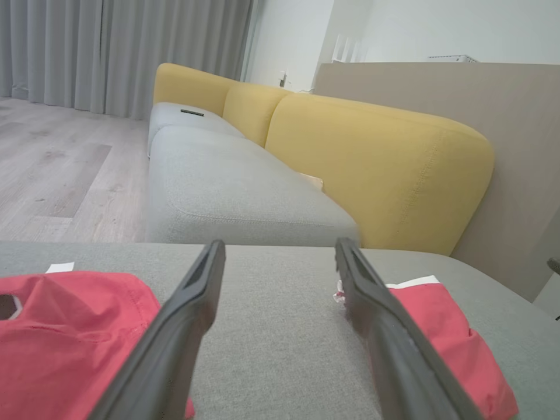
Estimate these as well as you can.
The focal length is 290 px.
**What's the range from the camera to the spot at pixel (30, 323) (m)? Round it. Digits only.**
0.17

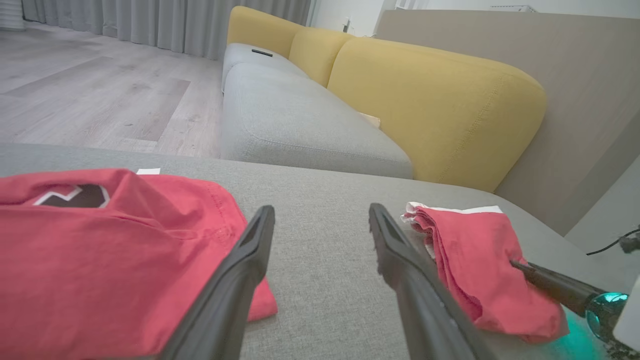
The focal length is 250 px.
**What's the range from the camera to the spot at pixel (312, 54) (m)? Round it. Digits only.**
1.84

